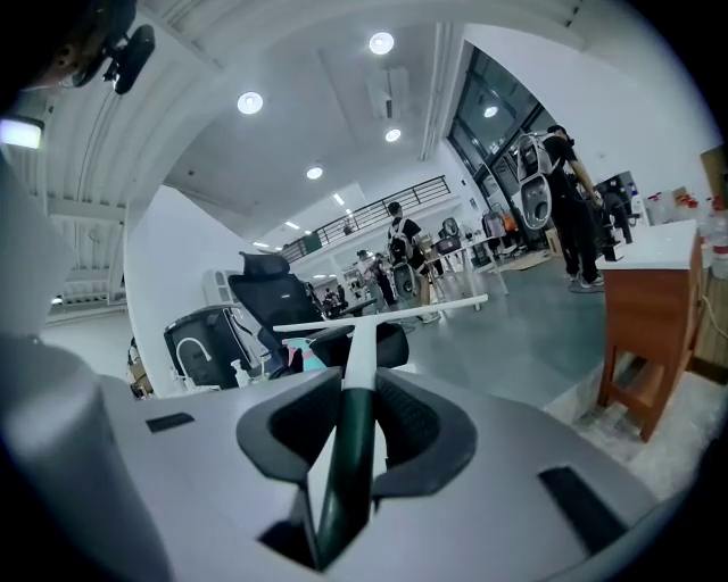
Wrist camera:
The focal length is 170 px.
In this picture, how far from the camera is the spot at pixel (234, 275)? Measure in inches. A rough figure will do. Roughly 27 in from the viewpoint.
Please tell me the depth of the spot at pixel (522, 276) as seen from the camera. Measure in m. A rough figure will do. About 2.04 m.
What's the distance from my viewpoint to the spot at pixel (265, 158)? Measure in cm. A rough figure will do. The camera is 367 cm from the spot at pixel (265, 158).
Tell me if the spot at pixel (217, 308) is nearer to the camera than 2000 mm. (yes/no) Yes
